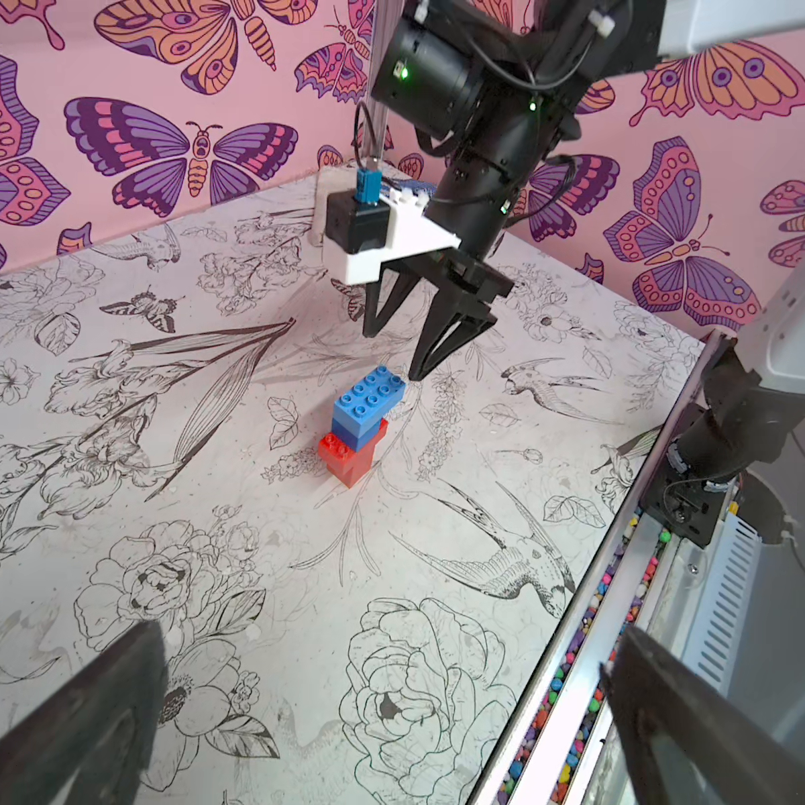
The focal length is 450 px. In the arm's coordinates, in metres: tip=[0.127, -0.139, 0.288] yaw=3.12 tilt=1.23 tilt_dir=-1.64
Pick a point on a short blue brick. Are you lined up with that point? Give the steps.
Short blue brick: at (367, 400)
Going straight down, the gripper lands at: (329, 787)
Error right in the picture ≈ 0.005 m
Error up in the picture ≈ 0.234 m
Picture right, in the arm's axes = (cos(yaw), sin(yaw)) = (cos(3.12), sin(3.12)) = (-1.000, 0.022)
Picture up, in the arm's axes = (-sin(yaw), cos(yaw)) = (-0.022, -1.000)
Move = error right × picture right + error up × picture up = 0.005 × (-1.000, 0.022) + 0.234 × (-0.022, -1.000) = (-0.010, -0.234) m
Target = tip + move = (0.127, -0.139) + (-0.010, -0.234) = (0.117, -0.373) m
Length of the move = √((-0.010)² + (-0.234)²) = 0.234 m
Lined up (within 0.02 m)? 0.234 ≥ 0.02, so no
